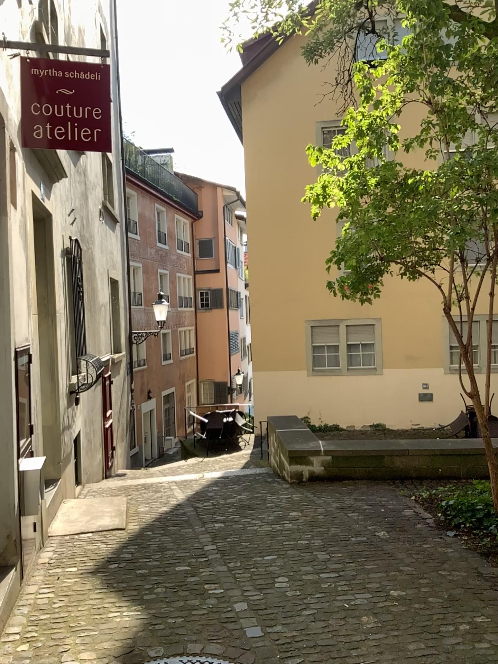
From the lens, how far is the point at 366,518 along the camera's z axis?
490 centimetres

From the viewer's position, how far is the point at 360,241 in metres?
4.83

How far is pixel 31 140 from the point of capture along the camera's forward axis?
286cm

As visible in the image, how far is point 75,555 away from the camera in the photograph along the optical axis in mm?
4102

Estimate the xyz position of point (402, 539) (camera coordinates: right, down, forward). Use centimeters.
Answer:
(119, 164, 434)

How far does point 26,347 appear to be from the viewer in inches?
141

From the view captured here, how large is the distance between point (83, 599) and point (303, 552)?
1587mm

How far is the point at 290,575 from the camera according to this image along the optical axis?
3.64 m

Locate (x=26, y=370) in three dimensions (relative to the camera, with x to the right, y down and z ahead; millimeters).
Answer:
(-1451, 265, 3600)

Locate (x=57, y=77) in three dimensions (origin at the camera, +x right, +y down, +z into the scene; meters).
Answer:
(-1.00, -1.31, 2.89)

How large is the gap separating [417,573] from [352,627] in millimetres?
946

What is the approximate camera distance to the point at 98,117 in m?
2.92

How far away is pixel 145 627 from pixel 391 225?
3234 mm

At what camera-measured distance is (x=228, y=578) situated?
3615mm

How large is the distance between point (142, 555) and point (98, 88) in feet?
10.3

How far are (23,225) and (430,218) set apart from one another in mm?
2748

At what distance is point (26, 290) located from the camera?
3.58m
